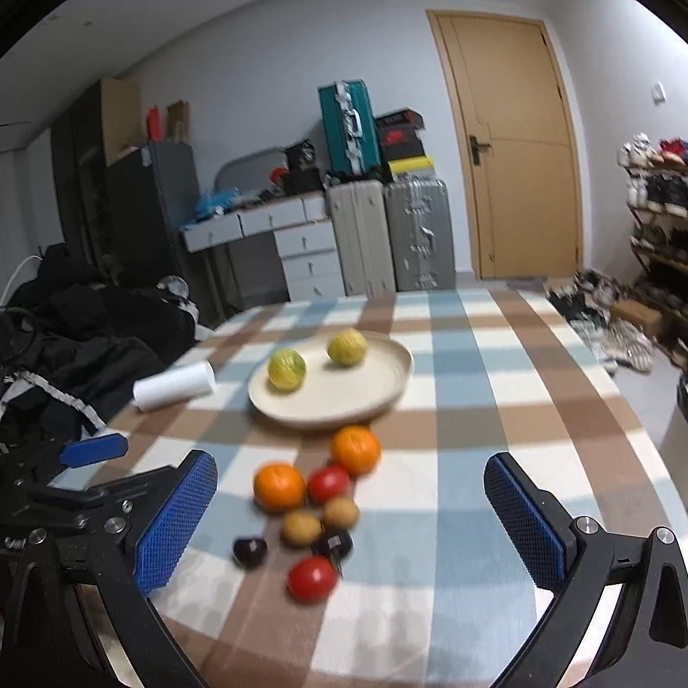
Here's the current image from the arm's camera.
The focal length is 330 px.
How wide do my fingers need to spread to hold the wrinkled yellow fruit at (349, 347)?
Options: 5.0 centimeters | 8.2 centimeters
5.0 centimeters

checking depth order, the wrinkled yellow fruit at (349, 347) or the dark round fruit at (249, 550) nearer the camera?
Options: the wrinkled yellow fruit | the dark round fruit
the dark round fruit

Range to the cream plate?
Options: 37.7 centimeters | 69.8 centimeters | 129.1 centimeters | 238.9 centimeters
37.7 centimeters

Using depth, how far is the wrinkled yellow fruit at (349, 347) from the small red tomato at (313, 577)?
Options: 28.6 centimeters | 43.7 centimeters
28.6 centimeters

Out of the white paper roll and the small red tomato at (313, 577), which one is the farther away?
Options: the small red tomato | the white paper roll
the white paper roll

